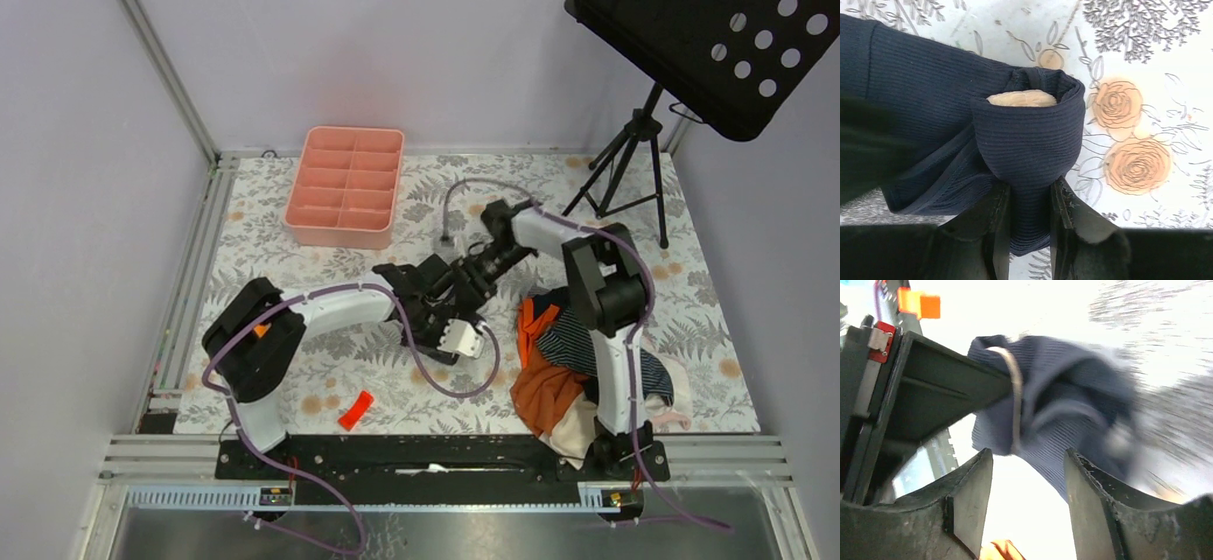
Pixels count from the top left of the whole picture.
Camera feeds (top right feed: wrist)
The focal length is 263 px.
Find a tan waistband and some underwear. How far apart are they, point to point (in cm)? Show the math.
Tan waistband: pixel (1022, 98), depth ~ 12.1 cm
Underwear: pixel (1023, 140), depth ~ 11.2 cm
Offset across the image ~ 2.0 cm
Depth offset = 12.1 - 11.2 = 0.9 cm
Distance = sqrt(offset across the image**2 + depth offset**2) = sqrt(2.0**2 + 0.9**2) = 2.2 cm
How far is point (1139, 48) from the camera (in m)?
0.128
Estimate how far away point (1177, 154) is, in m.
0.150
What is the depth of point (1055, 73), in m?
0.128
